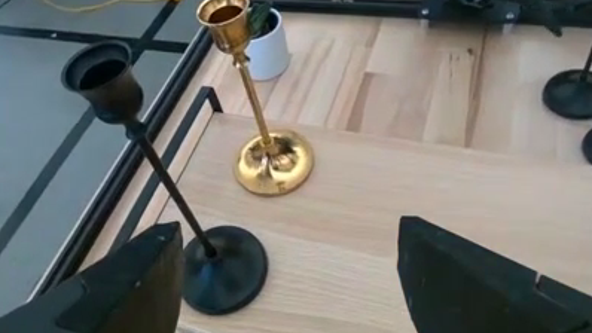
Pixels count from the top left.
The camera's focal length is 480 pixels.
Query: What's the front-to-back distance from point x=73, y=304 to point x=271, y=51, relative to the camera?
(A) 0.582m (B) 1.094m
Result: (A)
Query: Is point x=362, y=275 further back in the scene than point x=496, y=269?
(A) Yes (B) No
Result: (A)
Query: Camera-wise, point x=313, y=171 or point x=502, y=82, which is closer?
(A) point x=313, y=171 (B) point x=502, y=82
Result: (A)
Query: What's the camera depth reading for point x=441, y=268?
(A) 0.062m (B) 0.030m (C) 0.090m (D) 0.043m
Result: (C)
